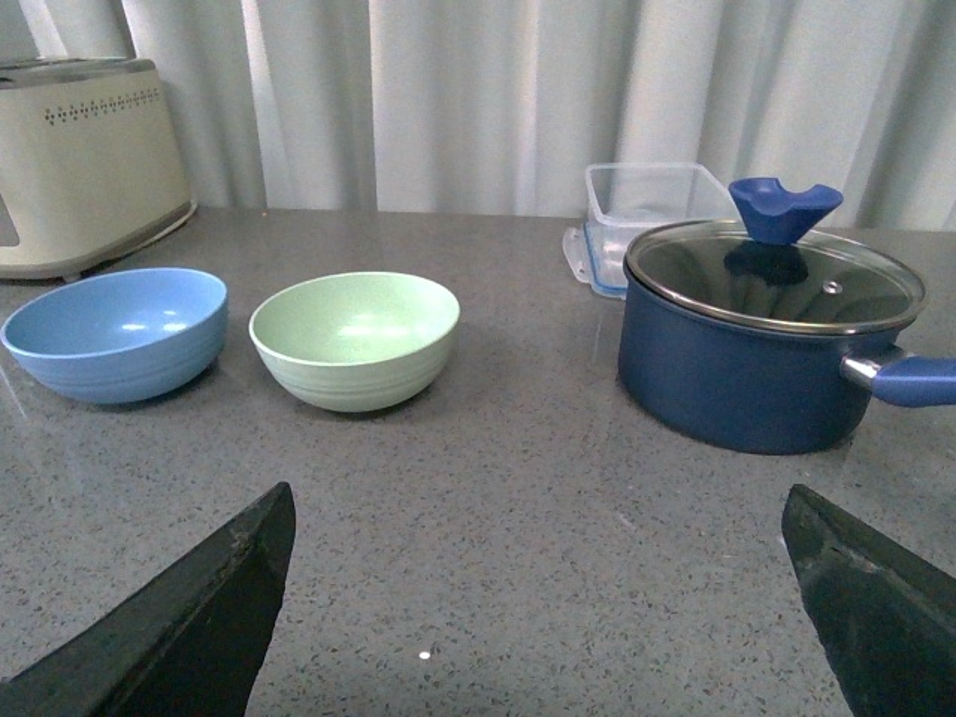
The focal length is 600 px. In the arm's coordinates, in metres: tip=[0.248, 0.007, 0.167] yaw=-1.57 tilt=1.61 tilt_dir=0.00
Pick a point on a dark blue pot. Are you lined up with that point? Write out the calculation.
Dark blue pot: pixel (762, 351)
Where the gripper would land if lowered straight down: below the image
Error right in the image: about 0.141 m
Error up in the image: about 0.206 m
Image right, in the arm's axes = (cos(yaw), sin(yaw)) = (cos(-1.57), sin(-1.57)) = (0.001, -1.000)
Image up, in the arm's axes = (-sin(yaw), cos(yaw)) = (1.000, 0.001)
Move = error right * image right + error up * image up = 0.141 * (0.001, -1.000) + 0.206 * (1.000, 0.001) = (0.206, -0.141) m
Goal = tip + move = (0.248, 0.007) + (0.206, -0.141) = (0.454, -0.134) m
Distance to move = sqrt(0.206^2 + (-0.141)^2) = 0.250 m
Lined up (within 0.02 m)? 0.250 >= 0.02, so no
